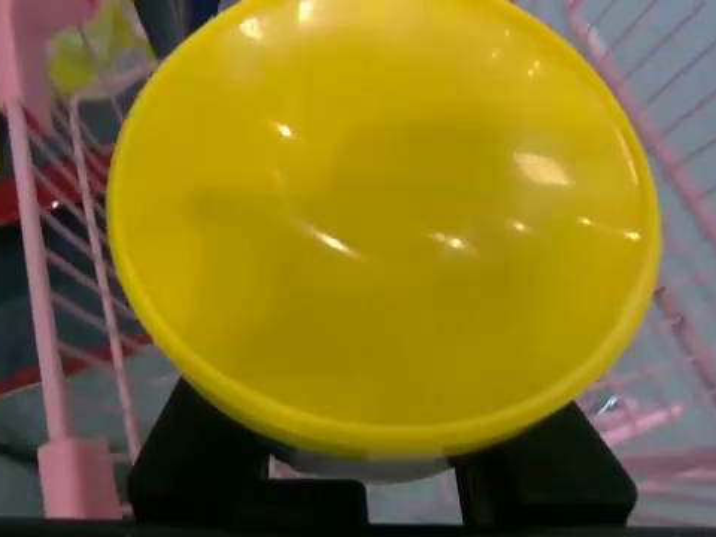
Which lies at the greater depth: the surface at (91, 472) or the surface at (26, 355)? surface at (26, 355)
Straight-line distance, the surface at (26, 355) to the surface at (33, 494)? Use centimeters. 24.4
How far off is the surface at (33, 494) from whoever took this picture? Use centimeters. 77.2
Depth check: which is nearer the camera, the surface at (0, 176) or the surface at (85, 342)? surface at (0, 176)
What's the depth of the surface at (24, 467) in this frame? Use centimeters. 77.2
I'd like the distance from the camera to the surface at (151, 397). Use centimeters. 81.0
